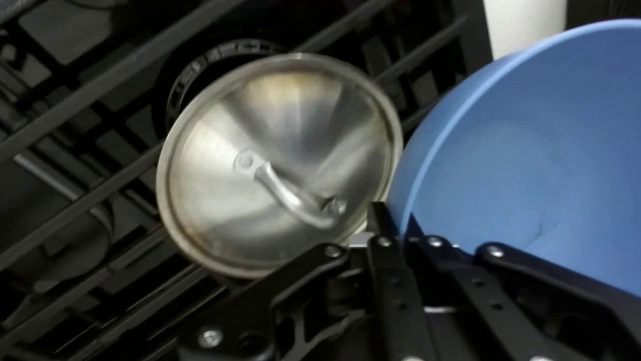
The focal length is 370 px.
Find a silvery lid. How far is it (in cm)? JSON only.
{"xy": [281, 115], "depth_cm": 25.4}
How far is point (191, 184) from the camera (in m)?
0.258
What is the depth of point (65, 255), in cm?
28.9
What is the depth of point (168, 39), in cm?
21.4
